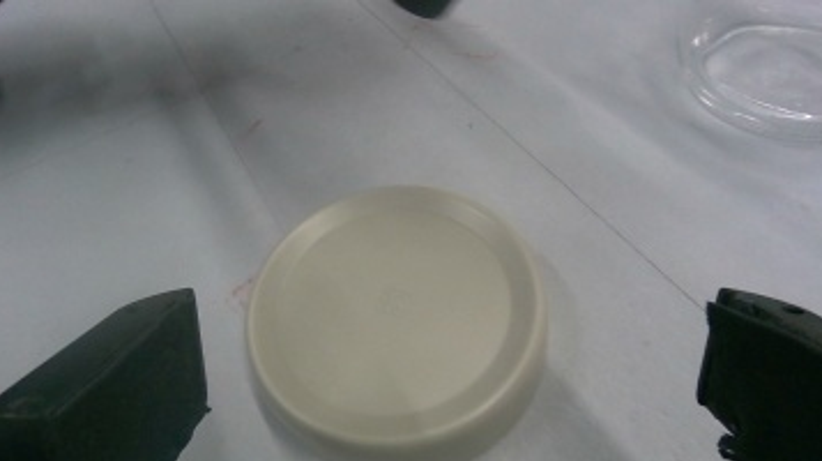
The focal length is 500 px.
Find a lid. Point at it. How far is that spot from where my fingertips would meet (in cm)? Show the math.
Where the fingertips would meet: at (443, 314), depth ≈ 11.2 cm
Lid: at (397, 326), depth ≈ 13.0 cm
Forward = object depth - fingertip depth = 13.0 - 11.2 = 1.8 cm
Right of the fingertips ≈ -1.1 cm
Down from the fingertips ≈ 0.4 cm
Straight-line distance = √(forward² + right² + down²) = √(1.8² + (-1.1)² + 0.4²) = 2.1 cm
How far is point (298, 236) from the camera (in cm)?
14.9
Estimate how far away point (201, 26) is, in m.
0.260
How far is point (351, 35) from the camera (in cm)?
24.0
